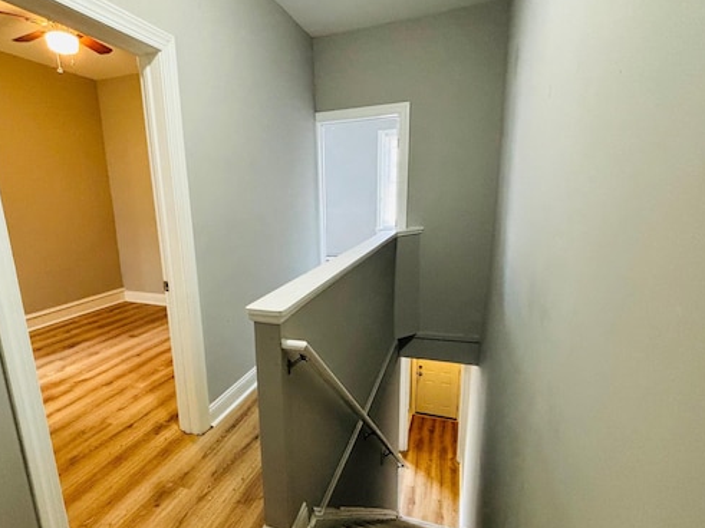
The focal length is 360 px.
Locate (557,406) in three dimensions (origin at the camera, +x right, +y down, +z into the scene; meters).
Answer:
(0.59, 0.43, 1.12)

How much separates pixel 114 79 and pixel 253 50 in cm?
297

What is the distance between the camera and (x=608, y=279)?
2.78 feet

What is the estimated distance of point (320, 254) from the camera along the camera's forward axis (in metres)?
3.86

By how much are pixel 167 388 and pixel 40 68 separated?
12.9ft

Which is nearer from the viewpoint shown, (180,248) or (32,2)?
(32,2)

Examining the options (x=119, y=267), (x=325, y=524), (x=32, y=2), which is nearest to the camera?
(x=32, y=2)

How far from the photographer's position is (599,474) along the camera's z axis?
2.59 feet

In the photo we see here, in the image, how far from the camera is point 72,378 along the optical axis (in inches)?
98.8

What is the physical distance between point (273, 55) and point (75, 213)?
3214mm

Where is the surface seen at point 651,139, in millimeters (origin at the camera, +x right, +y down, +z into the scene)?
(513, -214, 702)

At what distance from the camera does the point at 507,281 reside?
230cm

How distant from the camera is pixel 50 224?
3.77 meters

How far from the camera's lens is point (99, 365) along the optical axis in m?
2.74

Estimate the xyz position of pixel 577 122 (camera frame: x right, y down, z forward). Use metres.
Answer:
(0.65, -0.41, 1.16)

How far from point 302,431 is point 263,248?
63.3 inches

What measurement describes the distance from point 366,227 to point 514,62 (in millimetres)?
3899

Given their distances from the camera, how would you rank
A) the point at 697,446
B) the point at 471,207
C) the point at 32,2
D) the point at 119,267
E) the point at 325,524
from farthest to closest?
1. the point at 119,267
2. the point at 471,207
3. the point at 325,524
4. the point at 32,2
5. the point at 697,446

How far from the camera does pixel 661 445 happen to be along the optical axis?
0.59 m

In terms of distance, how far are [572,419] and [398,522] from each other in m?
1.82

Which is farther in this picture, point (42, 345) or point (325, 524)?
point (42, 345)

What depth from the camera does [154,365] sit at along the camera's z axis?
2800 mm

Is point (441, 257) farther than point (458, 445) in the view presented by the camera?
No
